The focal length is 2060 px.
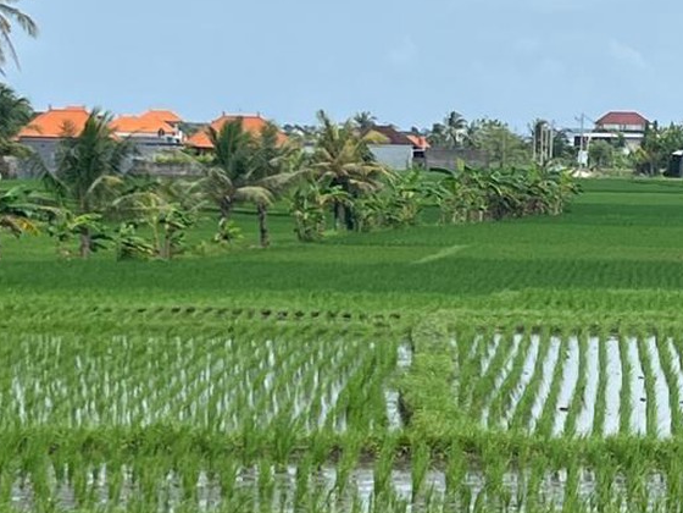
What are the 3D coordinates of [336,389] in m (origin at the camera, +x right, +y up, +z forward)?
(-0.03, -0.74, 11.57)

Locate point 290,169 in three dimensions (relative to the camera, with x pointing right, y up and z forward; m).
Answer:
(-0.78, 1.37, 32.57)

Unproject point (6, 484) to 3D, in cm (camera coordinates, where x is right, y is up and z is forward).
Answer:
(-127, -87, 801)

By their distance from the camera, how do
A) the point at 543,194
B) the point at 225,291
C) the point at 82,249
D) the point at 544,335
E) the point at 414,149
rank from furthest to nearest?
1. the point at 414,149
2. the point at 543,194
3. the point at 82,249
4. the point at 225,291
5. the point at 544,335

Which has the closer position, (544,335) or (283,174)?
(544,335)

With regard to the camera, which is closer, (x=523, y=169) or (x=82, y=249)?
(x=82, y=249)

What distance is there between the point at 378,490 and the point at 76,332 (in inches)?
267

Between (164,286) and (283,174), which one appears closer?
(164,286)

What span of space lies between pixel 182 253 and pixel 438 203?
12768mm

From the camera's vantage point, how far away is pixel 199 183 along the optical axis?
29839mm

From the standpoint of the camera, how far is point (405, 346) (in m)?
14.4

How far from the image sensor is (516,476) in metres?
8.54

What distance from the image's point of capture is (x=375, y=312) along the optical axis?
16.8 metres

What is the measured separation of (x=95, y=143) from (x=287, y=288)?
34.3ft

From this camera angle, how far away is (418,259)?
86.8 ft

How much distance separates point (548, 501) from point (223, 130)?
2303cm

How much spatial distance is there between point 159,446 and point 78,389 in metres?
2.31

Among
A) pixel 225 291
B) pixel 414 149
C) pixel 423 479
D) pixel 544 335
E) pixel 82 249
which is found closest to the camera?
pixel 423 479

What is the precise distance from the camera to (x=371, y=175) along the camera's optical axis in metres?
35.1

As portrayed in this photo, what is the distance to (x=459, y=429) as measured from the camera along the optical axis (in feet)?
30.6

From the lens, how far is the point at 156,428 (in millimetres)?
9246

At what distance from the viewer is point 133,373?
39.7 feet

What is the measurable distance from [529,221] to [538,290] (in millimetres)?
20303
